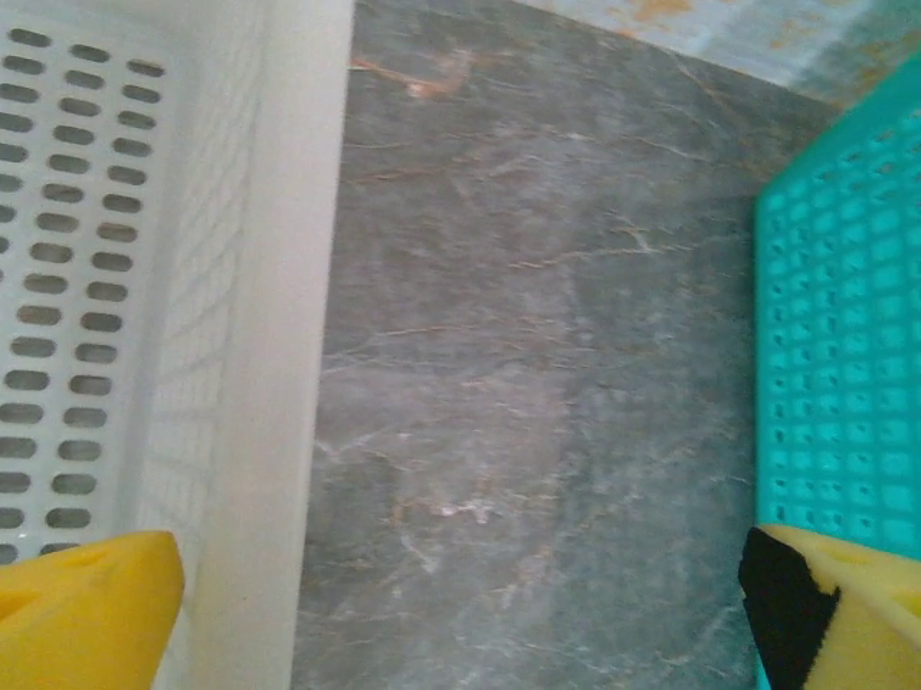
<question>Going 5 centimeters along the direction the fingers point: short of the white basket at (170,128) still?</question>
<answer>yes</answer>
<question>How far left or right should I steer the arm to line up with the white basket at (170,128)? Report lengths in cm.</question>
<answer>left by 9.5 centimeters</answer>
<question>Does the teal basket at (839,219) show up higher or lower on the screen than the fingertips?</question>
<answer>higher</answer>
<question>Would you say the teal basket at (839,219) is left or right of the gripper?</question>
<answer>right</answer>
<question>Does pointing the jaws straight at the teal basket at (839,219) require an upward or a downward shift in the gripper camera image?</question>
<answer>up</answer>
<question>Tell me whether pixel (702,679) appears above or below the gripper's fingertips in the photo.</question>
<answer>below</answer>
